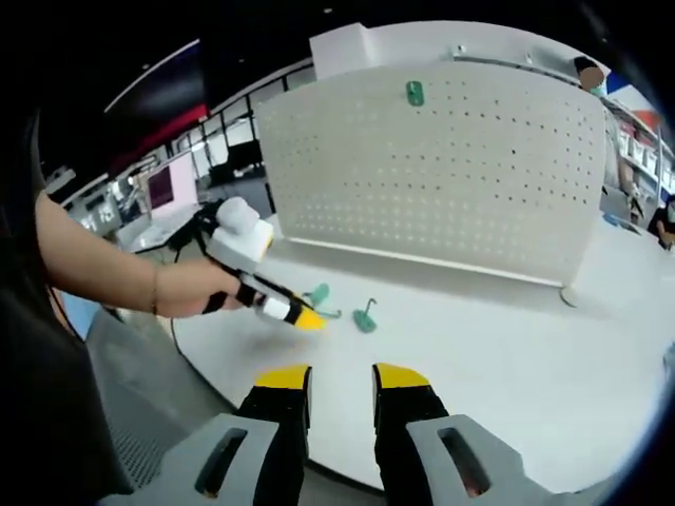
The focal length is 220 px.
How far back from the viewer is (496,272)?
35.1cm

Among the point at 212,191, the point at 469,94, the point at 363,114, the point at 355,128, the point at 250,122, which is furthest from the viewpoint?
the point at 250,122

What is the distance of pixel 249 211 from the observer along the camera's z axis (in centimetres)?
22.5

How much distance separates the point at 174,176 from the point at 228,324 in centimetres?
71.8

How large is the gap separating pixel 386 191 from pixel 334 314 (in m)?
0.234

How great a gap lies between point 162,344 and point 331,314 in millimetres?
348

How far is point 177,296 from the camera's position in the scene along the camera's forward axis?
0.188 metres

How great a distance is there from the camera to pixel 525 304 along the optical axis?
277 millimetres

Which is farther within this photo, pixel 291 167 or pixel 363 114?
pixel 291 167

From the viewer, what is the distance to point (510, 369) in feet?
0.647

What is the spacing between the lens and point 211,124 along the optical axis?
4109 mm

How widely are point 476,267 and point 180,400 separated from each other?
0.555 meters

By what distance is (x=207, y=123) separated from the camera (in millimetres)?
4140

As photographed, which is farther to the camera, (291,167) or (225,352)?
(291,167)

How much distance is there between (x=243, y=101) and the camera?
11.505 ft

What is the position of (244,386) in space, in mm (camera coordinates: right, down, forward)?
(-129, 167, 243)

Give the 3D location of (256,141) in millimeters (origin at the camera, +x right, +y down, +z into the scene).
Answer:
(-1186, -1673, 2657)
